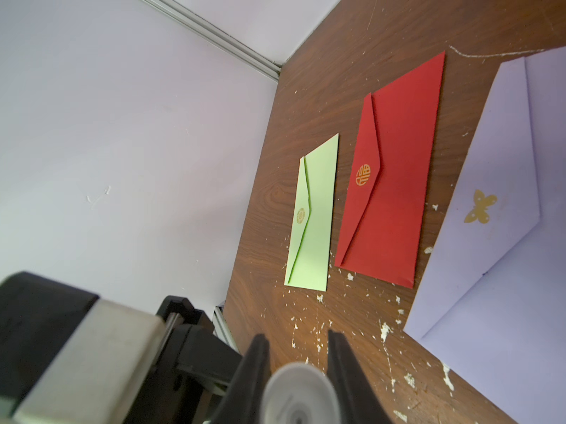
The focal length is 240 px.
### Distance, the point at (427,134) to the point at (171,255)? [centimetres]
67.8

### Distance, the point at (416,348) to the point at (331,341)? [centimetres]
16.8

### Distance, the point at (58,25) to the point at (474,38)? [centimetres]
82.2

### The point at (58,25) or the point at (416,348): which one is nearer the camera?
point at (416,348)

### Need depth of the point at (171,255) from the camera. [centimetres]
68.7

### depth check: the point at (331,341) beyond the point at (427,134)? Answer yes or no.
no

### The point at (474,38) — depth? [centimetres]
22.2

